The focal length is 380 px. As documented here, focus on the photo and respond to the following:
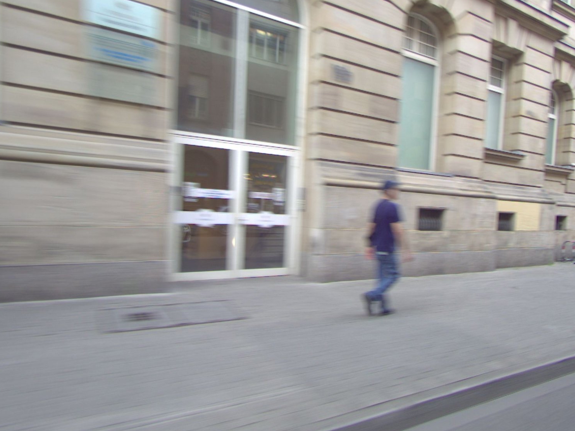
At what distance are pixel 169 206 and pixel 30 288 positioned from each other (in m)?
2.04

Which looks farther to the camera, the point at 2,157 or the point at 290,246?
the point at 290,246

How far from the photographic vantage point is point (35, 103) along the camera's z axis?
5.07 metres

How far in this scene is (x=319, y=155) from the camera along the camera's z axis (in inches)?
283

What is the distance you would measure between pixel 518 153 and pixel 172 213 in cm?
942

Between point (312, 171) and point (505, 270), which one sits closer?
point (312, 171)

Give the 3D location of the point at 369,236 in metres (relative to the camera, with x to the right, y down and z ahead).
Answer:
(1.08, 0.27, 4.97)

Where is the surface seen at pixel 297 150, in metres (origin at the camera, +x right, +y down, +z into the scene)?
(0.21, -1.21, 7.47)

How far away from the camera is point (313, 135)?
7.23 metres

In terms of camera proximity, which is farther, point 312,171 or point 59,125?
point 312,171

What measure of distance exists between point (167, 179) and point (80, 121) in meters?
1.45

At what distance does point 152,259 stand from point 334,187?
337 centimetres

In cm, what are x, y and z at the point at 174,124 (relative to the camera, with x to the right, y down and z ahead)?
(-185, -143, 634)

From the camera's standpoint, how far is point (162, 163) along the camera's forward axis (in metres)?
5.53

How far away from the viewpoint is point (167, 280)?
6.30 m

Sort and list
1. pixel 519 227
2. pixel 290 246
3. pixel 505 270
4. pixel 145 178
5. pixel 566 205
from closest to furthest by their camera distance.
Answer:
pixel 145 178
pixel 290 246
pixel 505 270
pixel 519 227
pixel 566 205

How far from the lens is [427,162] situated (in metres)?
9.25

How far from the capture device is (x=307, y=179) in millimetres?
7250

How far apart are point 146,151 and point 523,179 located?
10.3 metres

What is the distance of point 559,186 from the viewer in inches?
522

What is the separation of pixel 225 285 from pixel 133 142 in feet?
8.26

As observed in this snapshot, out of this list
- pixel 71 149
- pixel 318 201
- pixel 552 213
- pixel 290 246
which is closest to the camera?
pixel 71 149

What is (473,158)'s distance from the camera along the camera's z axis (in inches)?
367
